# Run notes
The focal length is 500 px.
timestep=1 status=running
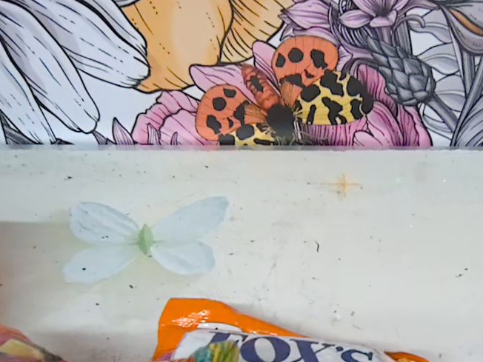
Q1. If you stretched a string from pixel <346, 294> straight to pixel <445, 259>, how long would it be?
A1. 7.2cm.

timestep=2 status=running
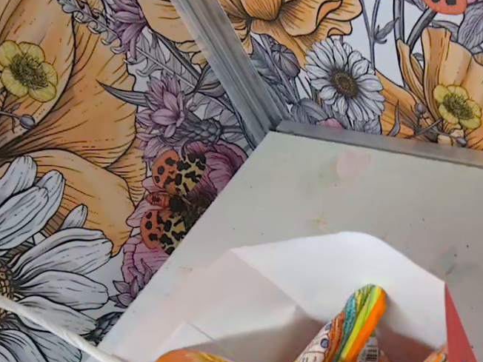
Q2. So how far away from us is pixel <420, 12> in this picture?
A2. 52.8cm.

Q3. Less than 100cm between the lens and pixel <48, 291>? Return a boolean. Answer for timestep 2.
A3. True

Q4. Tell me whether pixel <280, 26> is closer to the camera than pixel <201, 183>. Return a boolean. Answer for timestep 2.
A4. True

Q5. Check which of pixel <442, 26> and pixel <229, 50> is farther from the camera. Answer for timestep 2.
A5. Pixel <229, 50>.

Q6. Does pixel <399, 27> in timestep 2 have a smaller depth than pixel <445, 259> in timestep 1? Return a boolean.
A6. False

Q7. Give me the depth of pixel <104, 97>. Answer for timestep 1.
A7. 47.4cm.

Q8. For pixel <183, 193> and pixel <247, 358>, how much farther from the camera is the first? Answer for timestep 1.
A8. 18.1cm.

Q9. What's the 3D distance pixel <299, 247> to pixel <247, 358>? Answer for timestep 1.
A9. 12.4cm.

